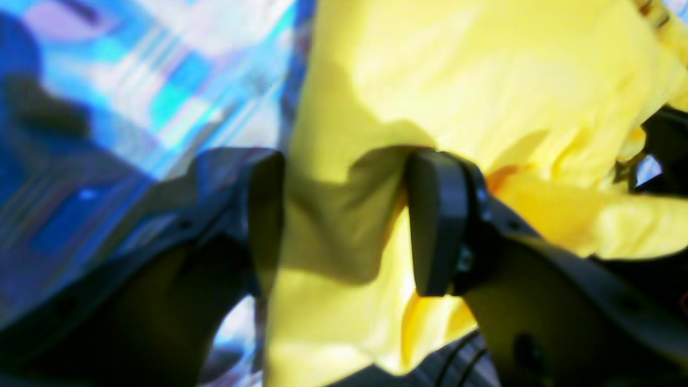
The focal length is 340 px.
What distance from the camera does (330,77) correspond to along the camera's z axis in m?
0.105

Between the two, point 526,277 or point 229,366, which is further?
point 229,366

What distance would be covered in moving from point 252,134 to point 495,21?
10.7 cm

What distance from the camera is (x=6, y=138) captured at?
7.3 centimetres

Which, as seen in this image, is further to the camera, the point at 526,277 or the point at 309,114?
the point at 309,114

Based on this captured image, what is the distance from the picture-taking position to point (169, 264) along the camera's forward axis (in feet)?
0.234

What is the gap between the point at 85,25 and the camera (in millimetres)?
72

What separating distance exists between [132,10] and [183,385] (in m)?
0.085

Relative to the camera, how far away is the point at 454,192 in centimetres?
8.5

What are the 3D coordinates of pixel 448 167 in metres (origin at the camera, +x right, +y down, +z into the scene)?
(0.028, -0.007, 0.089)

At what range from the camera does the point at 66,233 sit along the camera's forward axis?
0.087 meters

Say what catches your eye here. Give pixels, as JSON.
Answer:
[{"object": "cloth", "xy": [484, 60]}]

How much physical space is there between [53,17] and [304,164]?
62mm

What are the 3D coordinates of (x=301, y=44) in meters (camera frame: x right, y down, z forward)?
(-0.012, -0.044, 0.101)

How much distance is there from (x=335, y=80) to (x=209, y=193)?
0.164 ft

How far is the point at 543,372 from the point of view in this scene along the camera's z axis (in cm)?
6.9

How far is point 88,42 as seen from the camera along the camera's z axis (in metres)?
0.074
